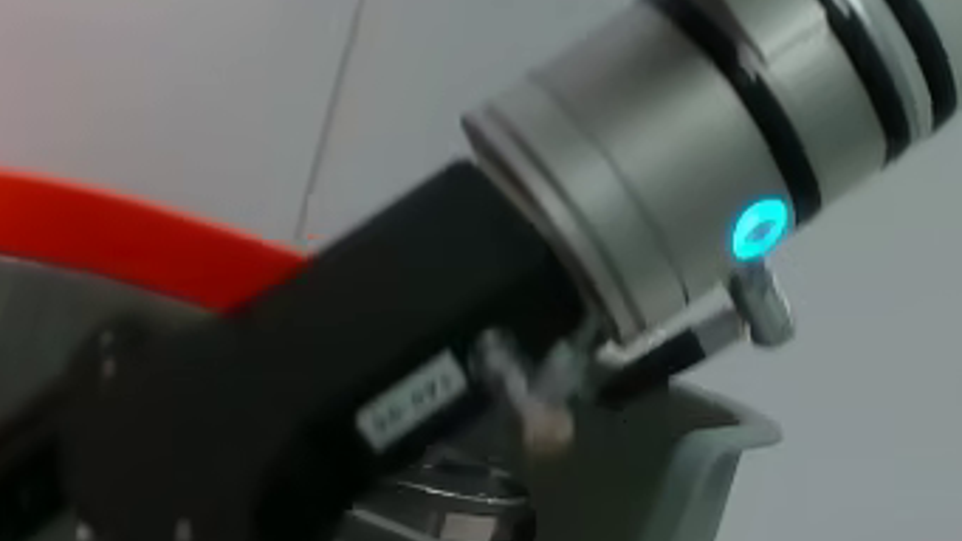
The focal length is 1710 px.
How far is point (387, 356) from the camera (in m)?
0.313
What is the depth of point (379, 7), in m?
0.688
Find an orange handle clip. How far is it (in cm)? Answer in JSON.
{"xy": [40, 221], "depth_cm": 49.8}
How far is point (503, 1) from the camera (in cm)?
77.4
